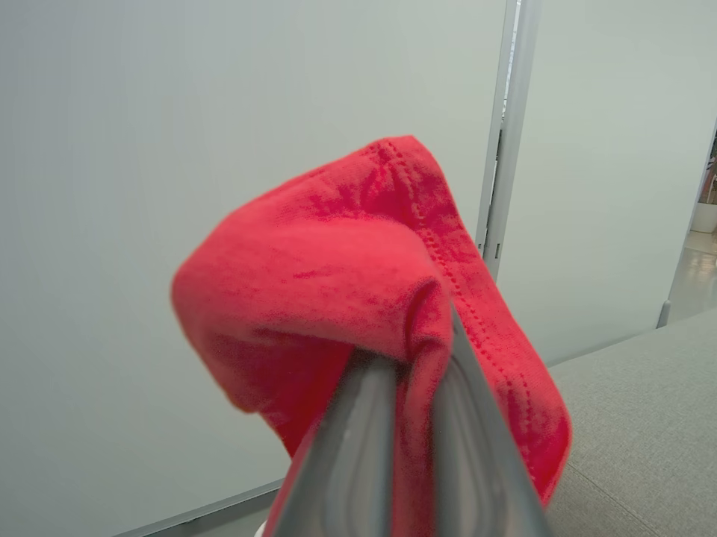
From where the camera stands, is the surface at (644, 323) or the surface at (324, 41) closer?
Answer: the surface at (324, 41)
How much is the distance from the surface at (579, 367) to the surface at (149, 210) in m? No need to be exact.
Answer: 0.68 metres
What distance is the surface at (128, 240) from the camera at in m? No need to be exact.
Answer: 0.47 metres
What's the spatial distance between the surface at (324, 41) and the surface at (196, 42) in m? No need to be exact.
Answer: 0.16 metres
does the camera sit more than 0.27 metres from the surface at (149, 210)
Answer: yes
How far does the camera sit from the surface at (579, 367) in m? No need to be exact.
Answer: 0.57 metres
